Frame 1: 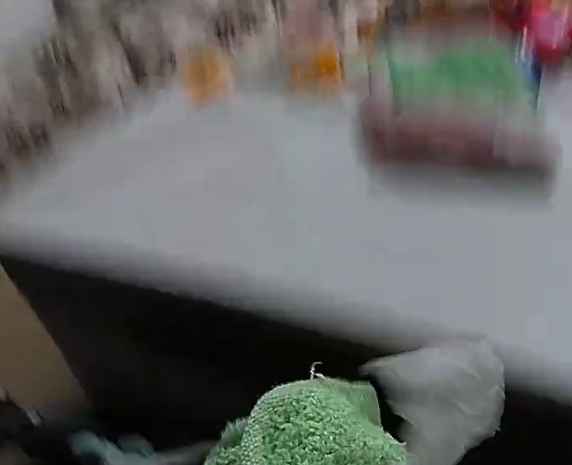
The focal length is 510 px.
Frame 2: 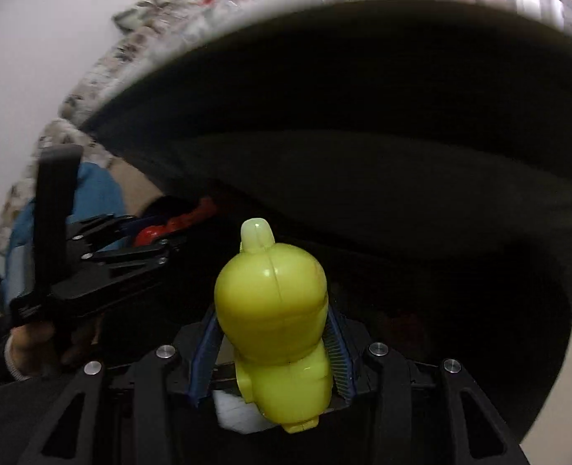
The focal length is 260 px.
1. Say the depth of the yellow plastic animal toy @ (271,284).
7.9 cm
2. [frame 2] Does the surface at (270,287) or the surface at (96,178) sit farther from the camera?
The surface at (96,178)
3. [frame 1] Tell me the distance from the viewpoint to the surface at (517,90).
28.2 cm
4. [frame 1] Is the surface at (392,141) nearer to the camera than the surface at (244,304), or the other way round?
The surface at (244,304)
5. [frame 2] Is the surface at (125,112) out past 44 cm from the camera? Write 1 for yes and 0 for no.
0
